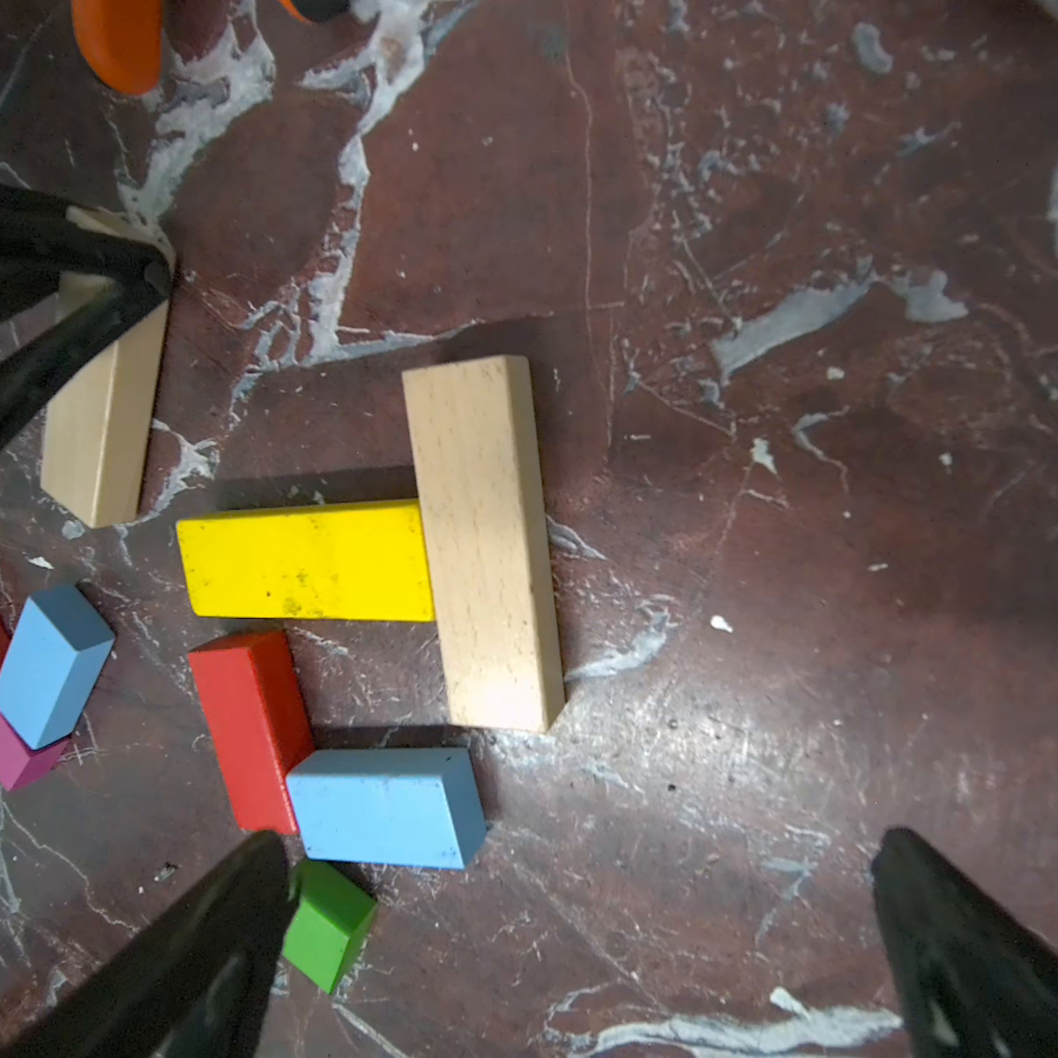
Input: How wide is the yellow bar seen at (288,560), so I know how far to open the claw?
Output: 3.1 centimeters
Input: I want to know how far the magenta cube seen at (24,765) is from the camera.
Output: 24.3 centimeters
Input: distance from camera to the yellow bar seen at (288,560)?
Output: 17.4 centimeters
